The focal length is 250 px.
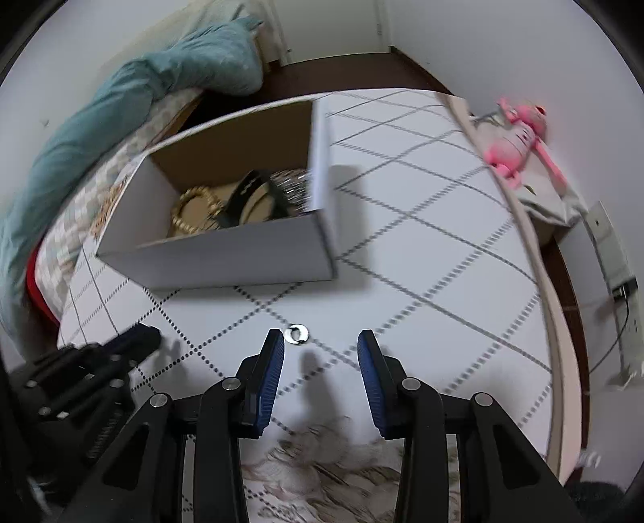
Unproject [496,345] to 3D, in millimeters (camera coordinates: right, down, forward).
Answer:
(113, 47, 124)

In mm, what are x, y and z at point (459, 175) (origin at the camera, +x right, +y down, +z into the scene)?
(125, -87, 185)

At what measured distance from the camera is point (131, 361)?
12.1cm

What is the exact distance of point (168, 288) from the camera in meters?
0.186

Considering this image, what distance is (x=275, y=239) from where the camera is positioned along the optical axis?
120 millimetres

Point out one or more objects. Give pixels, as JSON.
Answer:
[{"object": "small silver ring", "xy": [296, 334]}]

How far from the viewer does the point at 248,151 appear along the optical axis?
0.641 ft

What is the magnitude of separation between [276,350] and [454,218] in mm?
158

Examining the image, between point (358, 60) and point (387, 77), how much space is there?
48.4 centimetres

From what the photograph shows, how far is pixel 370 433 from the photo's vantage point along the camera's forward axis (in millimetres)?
119

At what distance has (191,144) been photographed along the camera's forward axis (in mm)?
181

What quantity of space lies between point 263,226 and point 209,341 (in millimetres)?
103

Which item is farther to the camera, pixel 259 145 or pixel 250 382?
pixel 259 145

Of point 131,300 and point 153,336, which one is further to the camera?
point 131,300

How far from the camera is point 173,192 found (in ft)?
0.735

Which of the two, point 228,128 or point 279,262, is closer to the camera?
point 279,262

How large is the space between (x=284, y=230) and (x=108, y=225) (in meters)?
0.156

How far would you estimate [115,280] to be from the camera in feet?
0.696
